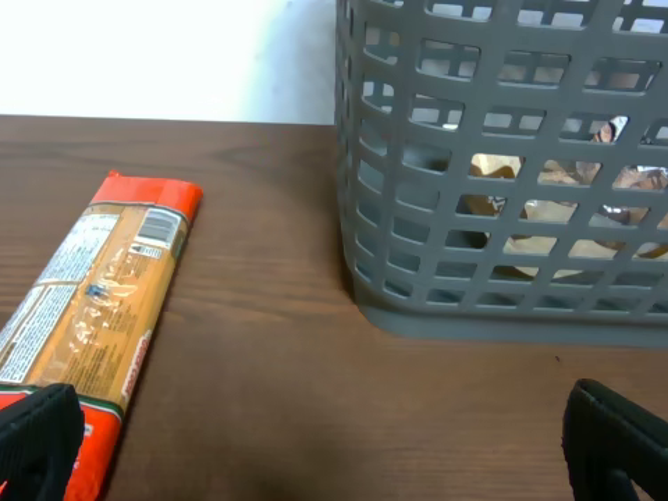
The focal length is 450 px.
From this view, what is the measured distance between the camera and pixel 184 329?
29.9 cm

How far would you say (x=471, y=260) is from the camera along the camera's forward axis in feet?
0.844

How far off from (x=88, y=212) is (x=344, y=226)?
0.674ft

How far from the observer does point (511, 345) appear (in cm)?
32.5

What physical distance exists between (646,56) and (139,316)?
28.2 cm

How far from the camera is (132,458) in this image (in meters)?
0.226

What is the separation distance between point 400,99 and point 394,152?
0.99 inches

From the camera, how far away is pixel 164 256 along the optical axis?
32.2 centimetres

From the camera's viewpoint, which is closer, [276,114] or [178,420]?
[178,420]

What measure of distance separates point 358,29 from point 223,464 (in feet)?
0.731

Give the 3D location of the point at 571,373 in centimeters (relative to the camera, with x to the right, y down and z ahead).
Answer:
(15.7, 8.2, 31.2)

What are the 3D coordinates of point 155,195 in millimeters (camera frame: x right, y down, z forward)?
(-153, -47, 373)

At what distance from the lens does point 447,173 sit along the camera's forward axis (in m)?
0.213

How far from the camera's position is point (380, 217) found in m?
0.248

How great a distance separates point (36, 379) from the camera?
220 millimetres

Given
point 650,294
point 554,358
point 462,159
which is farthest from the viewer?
point 554,358

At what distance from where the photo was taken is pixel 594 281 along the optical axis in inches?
10.81

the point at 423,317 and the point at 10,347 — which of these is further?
the point at 423,317

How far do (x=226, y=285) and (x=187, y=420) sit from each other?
0.373 ft

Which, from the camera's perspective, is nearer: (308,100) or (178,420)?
(178,420)

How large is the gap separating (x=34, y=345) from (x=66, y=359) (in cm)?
2.2

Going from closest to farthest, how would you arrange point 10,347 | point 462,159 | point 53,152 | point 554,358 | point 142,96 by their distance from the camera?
point 462,159 → point 10,347 → point 554,358 → point 53,152 → point 142,96

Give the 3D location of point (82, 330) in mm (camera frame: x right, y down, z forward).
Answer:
(-147, 47, 252)
